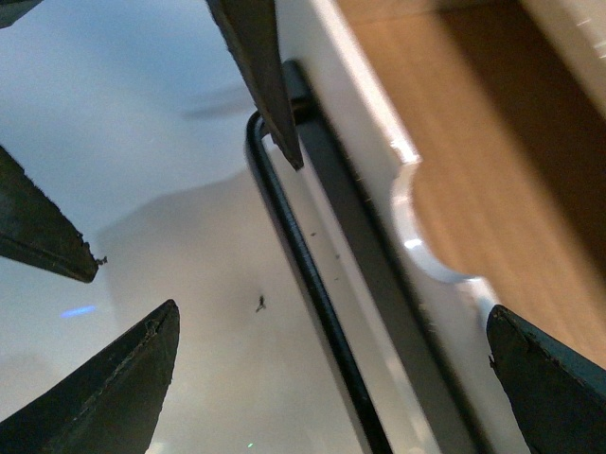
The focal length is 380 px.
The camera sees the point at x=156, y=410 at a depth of 8.8 centimeters.
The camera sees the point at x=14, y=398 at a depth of 24.4 centimeters.
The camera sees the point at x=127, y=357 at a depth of 7.6 centimeters.
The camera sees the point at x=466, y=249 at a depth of 19.9 centimeters.
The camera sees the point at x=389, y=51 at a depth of 24.0 centimeters.
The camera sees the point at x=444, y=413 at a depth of 12.6 centimeters.
